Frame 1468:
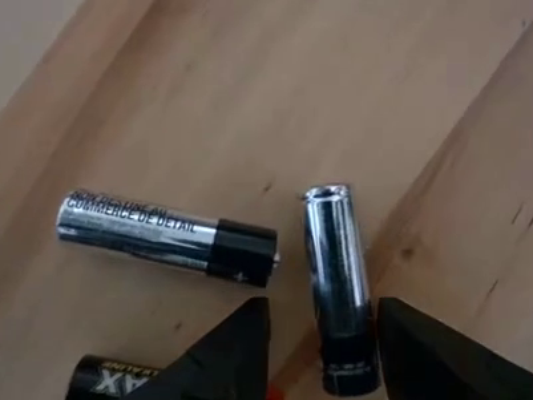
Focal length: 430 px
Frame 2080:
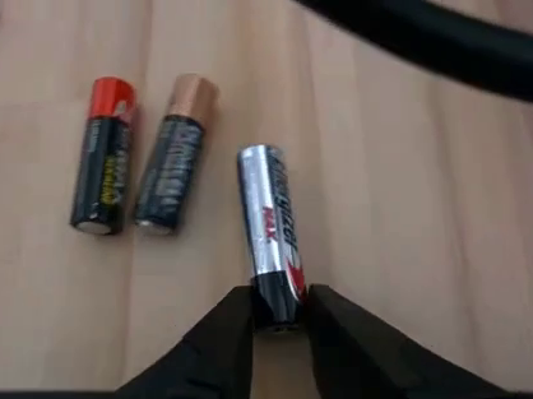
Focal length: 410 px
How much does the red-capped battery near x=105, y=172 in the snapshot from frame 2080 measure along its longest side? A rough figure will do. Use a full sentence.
A ruler laid along the red-capped battery near x=105, y=172 in the snapshot from frame 2080 would read about 5 cm.
